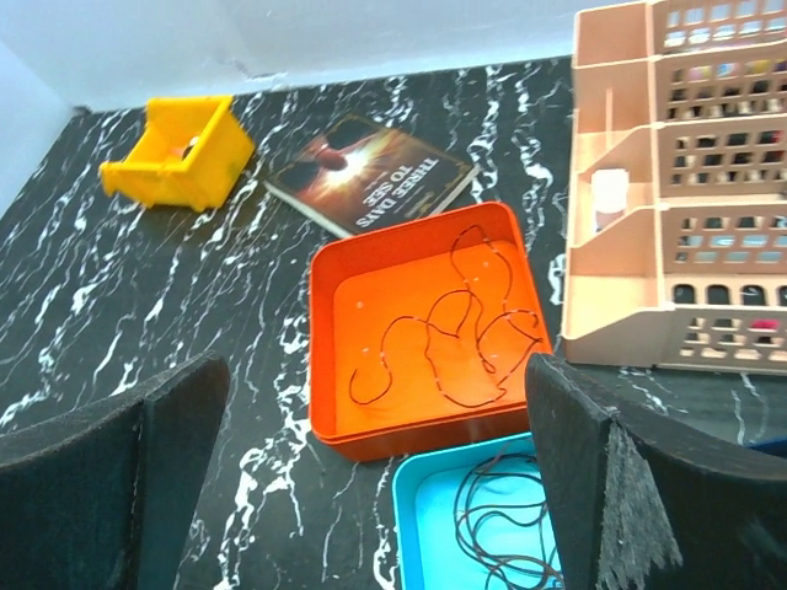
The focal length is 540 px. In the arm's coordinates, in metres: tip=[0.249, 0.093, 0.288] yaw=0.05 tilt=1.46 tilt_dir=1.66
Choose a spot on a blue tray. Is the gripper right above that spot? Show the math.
Blue tray: pixel (437, 566)
Where the gripper would land: (511, 531)
Error right in the picture ≈ -0.054 m
Error up in the picture ≈ -0.018 m
Picture right, in the arm's axes = (cos(yaw), sin(yaw)) = (cos(0.05), sin(0.05)) = (0.999, 0.050)
Picture up, in the arm's axes = (-sin(yaw), cos(yaw)) = (-0.050, 0.999)
Move = error right × picture right + error up × picture up = -0.054 × (0.999, 0.050) + (-0.018) × (-0.050, 0.999) = (-0.053, -0.021) m
Goal = tip + move = (0.249, 0.093) + (-0.053, -0.021) = (0.196, 0.072) m
Length of the move = √((-0.053)² + (-0.021)²) = 0.057 m
Lined up (within 0.02 m)? 0.057 ≥ 0.02, so no
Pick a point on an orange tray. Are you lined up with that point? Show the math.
Orange tray: pixel (386, 273)
Where the gripper would land: (511, 531)
Error right in the picture ≈ -0.089 m
Error up in the picture ≈ 0.239 m
Picture right, in the arm's axes = (cos(yaw), sin(yaw)) = (cos(0.05), sin(0.05)) = (0.999, 0.050)
Picture up, in the arm's axes = (-sin(yaw), cos(yaw)) = (-0.050, 0.999)
Move = error right × picture right + error up × picture up = -0.089 × (0.999, 0.050) + 0.239 × (-0.050, 0.999) = (-0.101, 0.234) m
Goal = tip + move = (0.249, 0.093) + (-0.101, 0.234) = (0.148, 0.327) m
Length of the move = √((-0.101)² + 0.234²) = 0.255 m
Lined up (within 0.02 m)? 0.255 ≥ 0.02, so no
